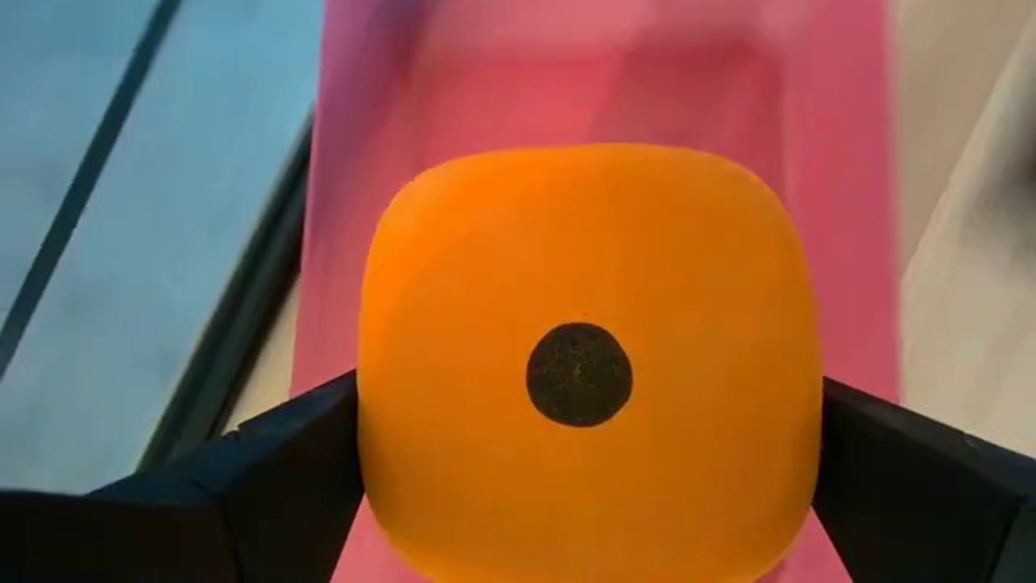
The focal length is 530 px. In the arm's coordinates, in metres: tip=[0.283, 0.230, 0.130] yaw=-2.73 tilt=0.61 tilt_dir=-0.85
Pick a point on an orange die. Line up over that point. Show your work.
Orange die: at (585, 357)
Spot straight below the gripper: (571, 388)
Gap right in the image ≈ 0.006 m
Gap up in the image ≈ 0.004 m
Image right, in the arm's axes = (cos(yaw), sin(yaw)) = (cos(-2.73), sin(-2.73)) = (-0.916, -0.400)
Image up, in the arm's axes = (-sin(yaw), cos(yaw)) = (0.400, -0.916)
Move = gap right · image right + gap up · image up = 0.006 · (-0.916, -0.400) + 0.004 · (0.400, -0.916) = (-0.004, -0.006) m
Target = tip + move = (0.283, 0.230) + (-0.004, -0.006) = (0.279, 0.224) m
Distance to move = √((-0.004)² + (-0.006)²) = 0.007 m
Lined up before moving (within 0.02 m)? 0.007 < 0.02, so yes
